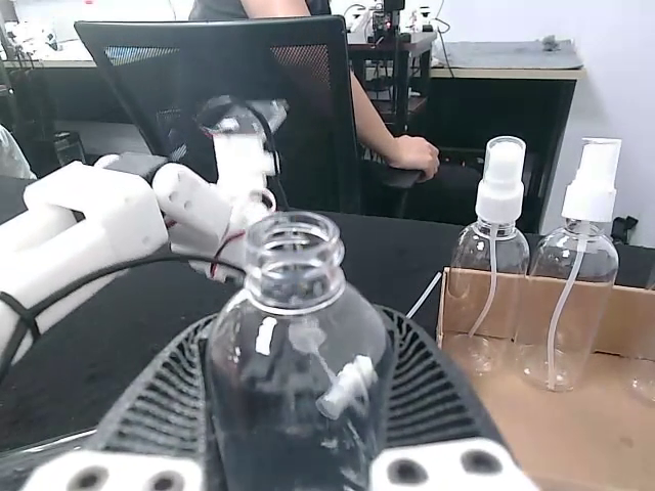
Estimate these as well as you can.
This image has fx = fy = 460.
delta depth pixel (609,77) vs pixel (311,136)? Tell me briefly.
=> With pixel (311,136) set to zero depth, pixel (609,77) sits at 104.6cm.
What's farther from the viewpoint: pixel (399,119) or pixel (418,231)? Tell me briefly.
=> As for pixel (399,119) and pixel (418,231), the farther away is pixel (399,119).
Which is more close to camera, pixel (116,257) or pixel (626,390)? Tell me briefly.
=> From the camera's viewpoint, the closer of pixel (116,257) and pixel (626,390) is pixel (116,257).
How far off is pixel (587,412) from whoever took this picture? Tell me briefly.
=> Seen from the camera, pixel (587,412) lies at a depth of 29.2cm.
Now find how far pixel (418,231) is from pixel (626,390). Tell me briefly.
=> Pixel (626,390) and pixel (418,231) sit about 24.8cm from each other.
